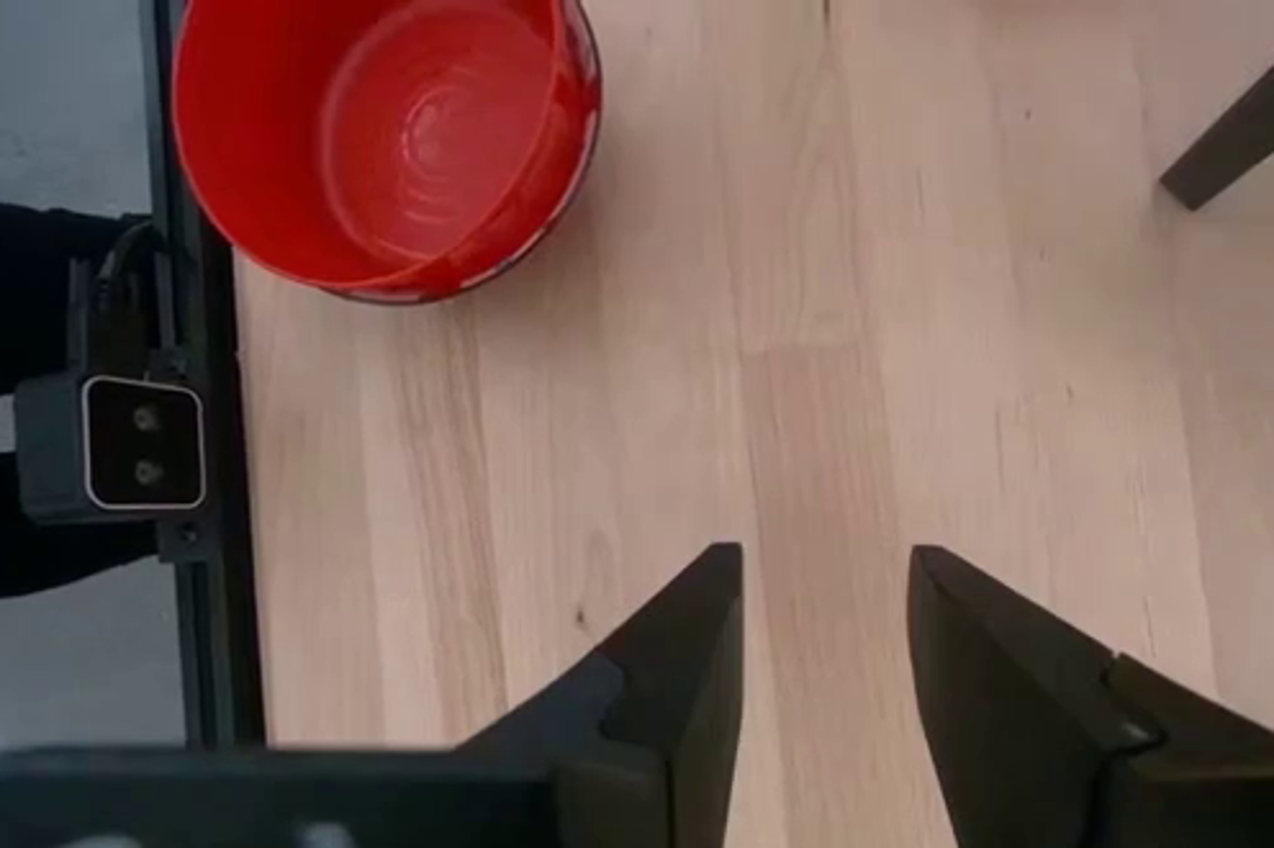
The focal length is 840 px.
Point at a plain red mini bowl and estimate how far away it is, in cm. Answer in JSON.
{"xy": [391, 116], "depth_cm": 28.0}
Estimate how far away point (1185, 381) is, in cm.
27.6
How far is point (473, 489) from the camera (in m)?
0.30
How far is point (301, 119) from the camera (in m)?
0.27
